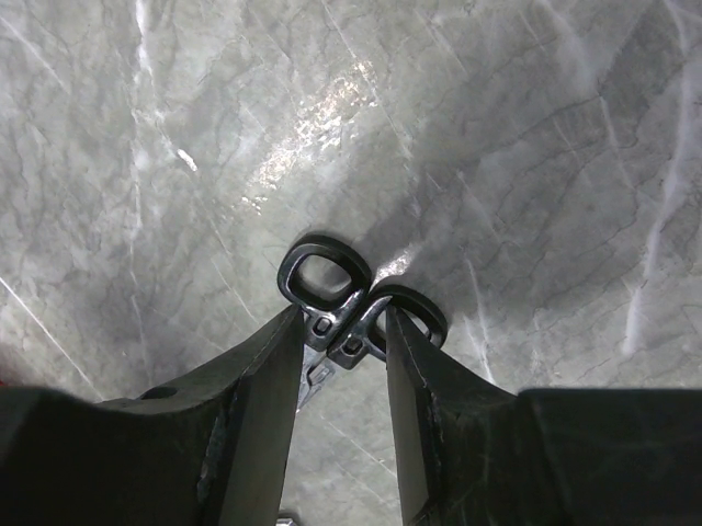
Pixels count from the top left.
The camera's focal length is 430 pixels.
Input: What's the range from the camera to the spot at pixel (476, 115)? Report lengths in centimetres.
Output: 11.1 centimetres
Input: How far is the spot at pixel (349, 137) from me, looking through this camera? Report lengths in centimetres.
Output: 12.5 centimetres
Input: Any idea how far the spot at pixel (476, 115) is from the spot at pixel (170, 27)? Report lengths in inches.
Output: 3.6 inches
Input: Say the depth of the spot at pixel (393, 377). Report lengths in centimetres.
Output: 12.0 centimetres
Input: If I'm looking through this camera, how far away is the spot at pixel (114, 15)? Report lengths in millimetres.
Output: 128 millimetres
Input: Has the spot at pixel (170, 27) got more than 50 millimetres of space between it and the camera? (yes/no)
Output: yes
